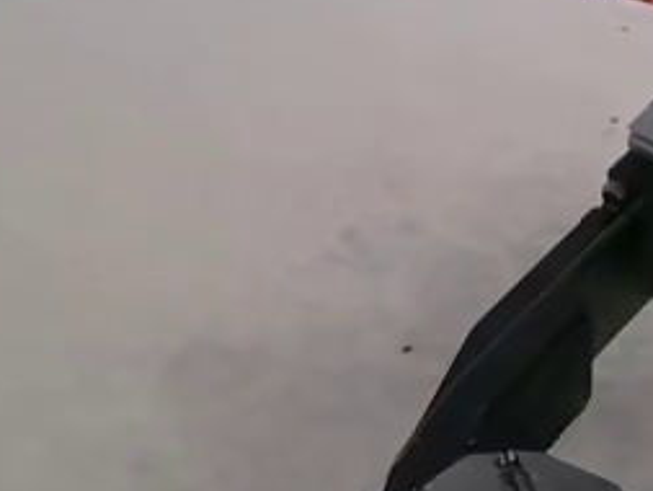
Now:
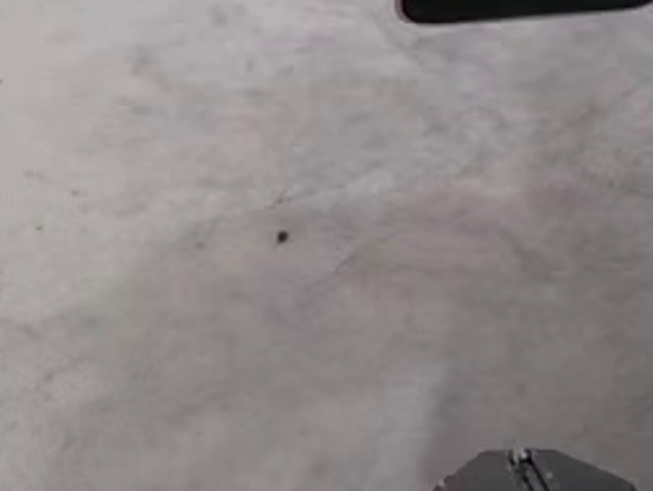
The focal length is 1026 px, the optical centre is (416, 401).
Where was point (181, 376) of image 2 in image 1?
[311, 405]
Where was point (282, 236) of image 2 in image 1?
[407, 349]
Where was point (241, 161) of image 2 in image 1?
[392, 302]
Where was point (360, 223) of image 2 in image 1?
hidden
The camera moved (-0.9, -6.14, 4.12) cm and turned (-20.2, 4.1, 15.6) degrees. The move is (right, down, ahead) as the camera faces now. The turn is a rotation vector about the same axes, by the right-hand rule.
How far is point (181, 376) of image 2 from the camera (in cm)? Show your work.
Match in image 1: (311, 405)
Lens distortion: small
Corrected for the turn = (311, 405) rotated by (20.2, -4.1, -15.6) degrees = (182, 73)
Disparity in y = 73 - 376 = -303 px
Pixels from centre = 73 - 401 = -328 px
Depth = (focal length × move down - pixels from centre × move ahead) / disparity = (1026 × (-6.14) - (-328) × 4.12) / (-303) = (-6299.64 - (-1351.36)) / (-303) = -4948.28 / (-303) = 16.3 cm
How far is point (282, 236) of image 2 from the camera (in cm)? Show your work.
Match in image 1: (407, 349)
Lens distortion: small
Corrected for the turn = (407, 349) rotated by (20.2, -4.1, -15.6) degrees = (262, -17)
Disparity in y = -17 - 236 = -253 px
Pixels from centre = -17 - 401 = -418 px
Depth = (focal length × move down - pixels from centre × move ahead) / disparity = (1026 × (-6.14) - (-418) × 4.12) / (-253) = (-6299.64 - (-1722.16)) / (-253) = -4577.48 / (-253) = 18.1 cm
